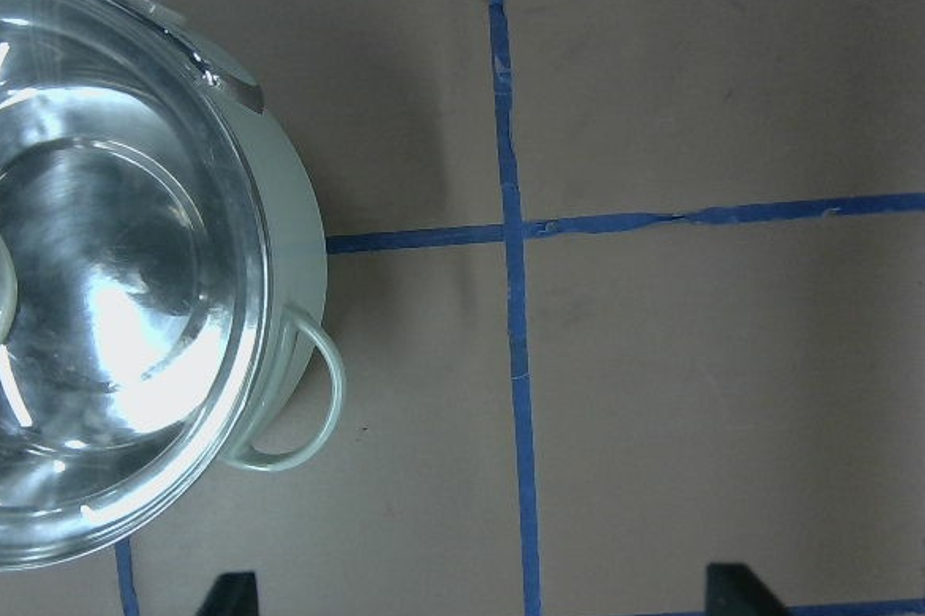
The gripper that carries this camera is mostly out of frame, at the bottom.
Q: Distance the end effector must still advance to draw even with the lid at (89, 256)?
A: 22.4 cm in the pointing direction.
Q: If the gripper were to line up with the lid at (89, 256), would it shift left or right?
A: Left.
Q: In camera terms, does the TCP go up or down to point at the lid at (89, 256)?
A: It has to go up to point at the lid at (89, 256).
